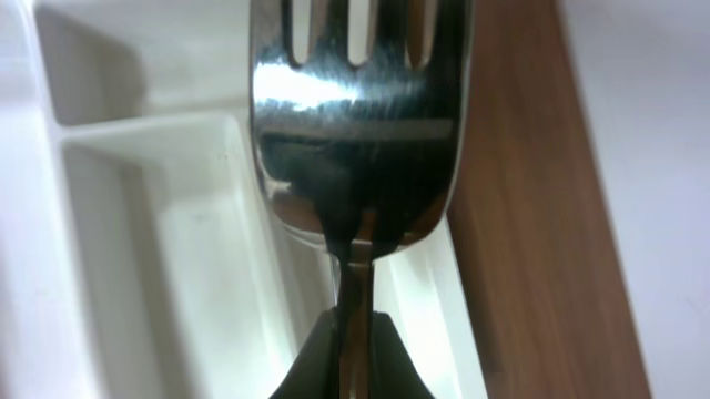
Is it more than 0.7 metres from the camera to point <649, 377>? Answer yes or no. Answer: no
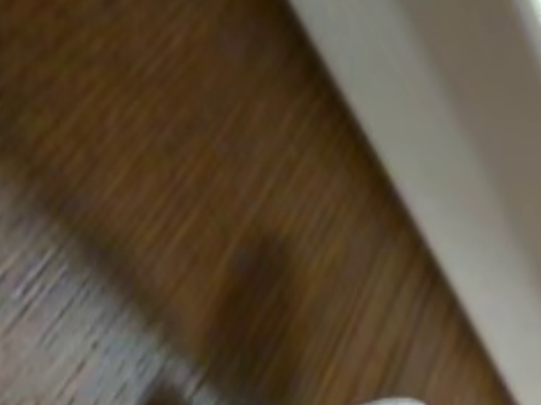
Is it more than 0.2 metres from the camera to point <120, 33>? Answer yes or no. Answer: no
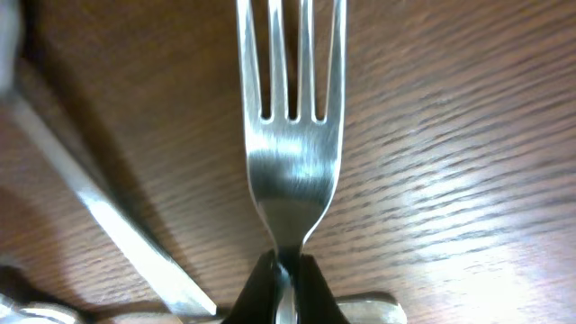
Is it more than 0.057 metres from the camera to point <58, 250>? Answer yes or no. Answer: yes
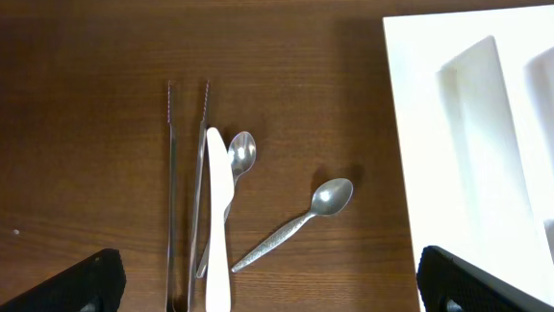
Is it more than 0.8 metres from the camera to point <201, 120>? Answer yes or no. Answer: no
